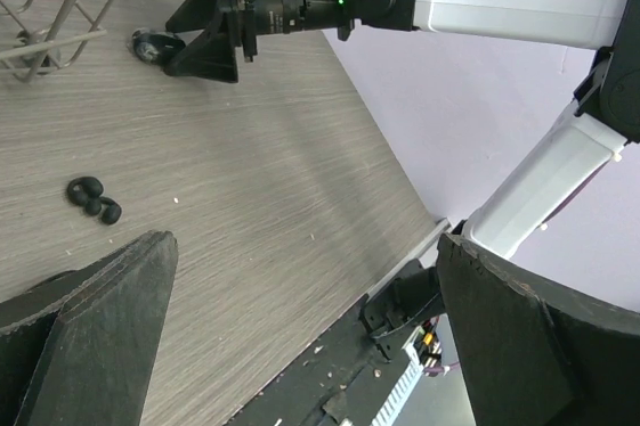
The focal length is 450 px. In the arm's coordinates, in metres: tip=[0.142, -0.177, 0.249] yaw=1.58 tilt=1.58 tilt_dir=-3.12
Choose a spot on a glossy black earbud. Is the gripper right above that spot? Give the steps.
Glossy black earbud: at (108, 218)
Where the gripper would land: (44, 395)
Offset right in the image ≈ -0.003 m
Offset up in the image ≈ 0.131 m
Image right, in the arm's axes = (cos(yaw), sin(yaw)) = (cos(1.58), sin(1.58)) = (-0.009, 1.000)
Image up, in the arm's axes = (-sin(yaw), cos(yaw)) = (-1.000, -0.009)
Move = offset right × image right + offset up × image up = -0.003 × (-0.009, 1.000) + 0.131 × (-1.000, -0.009) = (-0.131, -0.004) m
Goal = tip + move = (0.142, -0.177) + (-0.131, -0.004) = (0.011, -0.181) m
Distance to move = √((-0.131)² + (-0.004)²) = 0.131 m
Lined up (within 0.02 m)? 0.131 ≥ 0.02, so no
